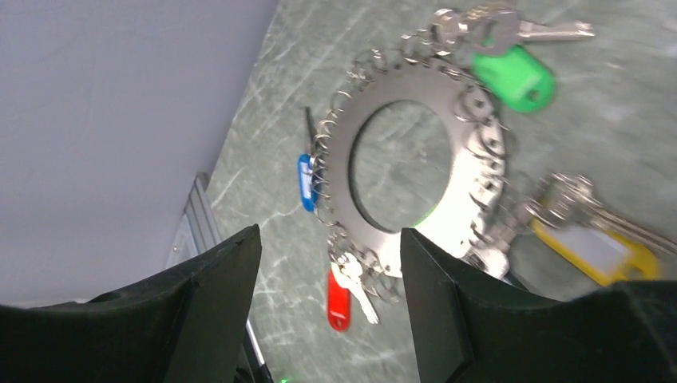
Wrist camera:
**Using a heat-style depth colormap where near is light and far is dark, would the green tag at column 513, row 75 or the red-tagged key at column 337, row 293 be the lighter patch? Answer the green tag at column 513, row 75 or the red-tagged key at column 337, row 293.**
the green tag

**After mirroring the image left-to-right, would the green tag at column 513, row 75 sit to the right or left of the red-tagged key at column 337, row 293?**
left

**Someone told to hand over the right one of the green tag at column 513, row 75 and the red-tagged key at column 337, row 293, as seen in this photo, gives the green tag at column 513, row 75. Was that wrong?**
no

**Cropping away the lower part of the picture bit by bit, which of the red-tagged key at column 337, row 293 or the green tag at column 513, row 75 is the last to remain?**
the green tag

